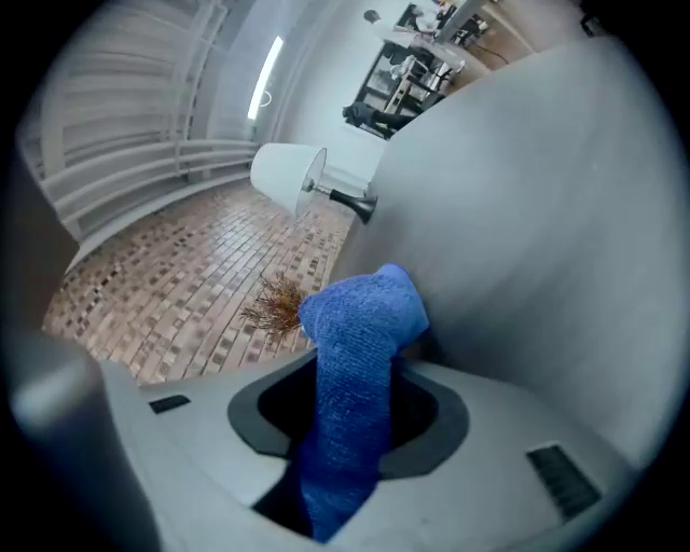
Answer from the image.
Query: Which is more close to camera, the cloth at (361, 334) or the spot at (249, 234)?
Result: the cloth at (361, 334)
